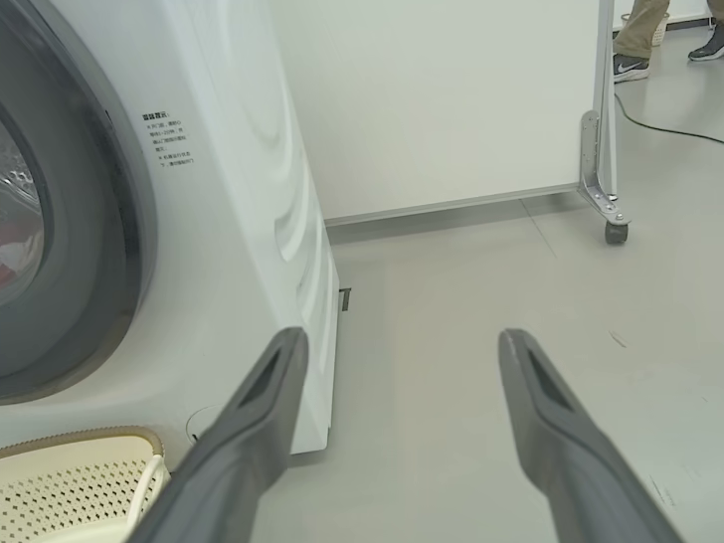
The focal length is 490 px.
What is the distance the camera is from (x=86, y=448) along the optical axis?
23.74 inches

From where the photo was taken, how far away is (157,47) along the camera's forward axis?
0.412m

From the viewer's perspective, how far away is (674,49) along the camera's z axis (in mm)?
2468

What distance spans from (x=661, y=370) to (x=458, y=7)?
2.389ft

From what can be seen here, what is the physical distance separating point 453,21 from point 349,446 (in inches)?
31.04

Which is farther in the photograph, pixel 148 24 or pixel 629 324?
pixel 629 324

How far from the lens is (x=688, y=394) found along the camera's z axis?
26.47 inches

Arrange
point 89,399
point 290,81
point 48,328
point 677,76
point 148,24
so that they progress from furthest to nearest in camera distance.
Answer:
point 677,76
point 290,81
point 89,399
point 48,328
point 148,24

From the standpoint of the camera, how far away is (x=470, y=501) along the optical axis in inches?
23.00

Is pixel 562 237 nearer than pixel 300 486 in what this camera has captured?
No

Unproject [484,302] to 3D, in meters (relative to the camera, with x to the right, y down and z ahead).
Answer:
(0.237, 0.060, 0.951)

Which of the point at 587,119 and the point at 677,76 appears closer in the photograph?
the point at 587,119

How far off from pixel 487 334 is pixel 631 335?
0.235 meters

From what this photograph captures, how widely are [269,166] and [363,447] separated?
1.308 ft

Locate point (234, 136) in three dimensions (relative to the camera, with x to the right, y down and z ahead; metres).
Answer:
(-0.123, -0.128, 0.500)

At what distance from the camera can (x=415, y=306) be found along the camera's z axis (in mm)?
977

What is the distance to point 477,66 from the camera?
3.330ft

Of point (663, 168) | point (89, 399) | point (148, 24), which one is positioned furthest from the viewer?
point (663, 168)

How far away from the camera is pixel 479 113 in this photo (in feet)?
3.492

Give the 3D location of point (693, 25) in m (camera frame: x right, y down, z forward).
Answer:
(1.829, -1.358, 2.793)

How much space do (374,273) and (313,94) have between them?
0.379m

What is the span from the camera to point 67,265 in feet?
1.548

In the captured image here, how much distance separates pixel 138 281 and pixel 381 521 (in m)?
0.393
